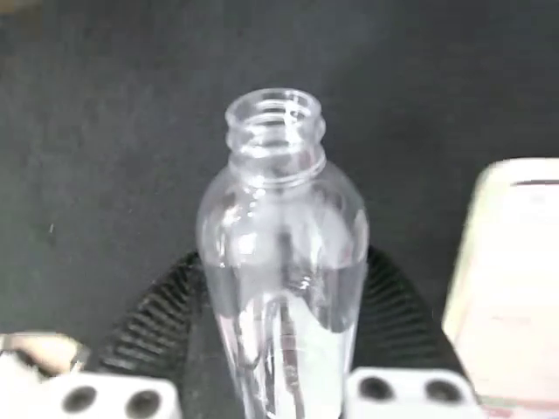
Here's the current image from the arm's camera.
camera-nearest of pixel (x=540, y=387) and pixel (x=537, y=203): Pixel (x=537, y=203).
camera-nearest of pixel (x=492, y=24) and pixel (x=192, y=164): Pixel (x=492, y=24).
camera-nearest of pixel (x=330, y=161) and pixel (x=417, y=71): Pixel (x=417, y=71).
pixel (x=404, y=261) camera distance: 157 mm.
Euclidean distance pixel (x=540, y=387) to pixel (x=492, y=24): 151 mm.
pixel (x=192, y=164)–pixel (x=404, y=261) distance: 91 mm.
